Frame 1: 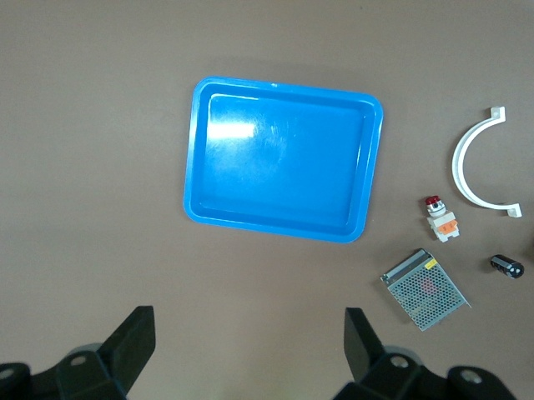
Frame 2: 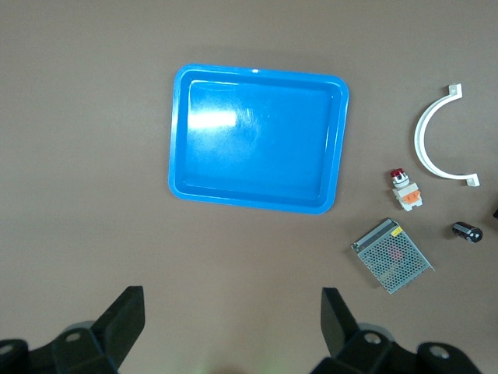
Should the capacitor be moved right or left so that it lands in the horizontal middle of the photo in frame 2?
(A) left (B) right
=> (A) left
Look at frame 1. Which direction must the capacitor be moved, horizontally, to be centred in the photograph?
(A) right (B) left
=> (B) left
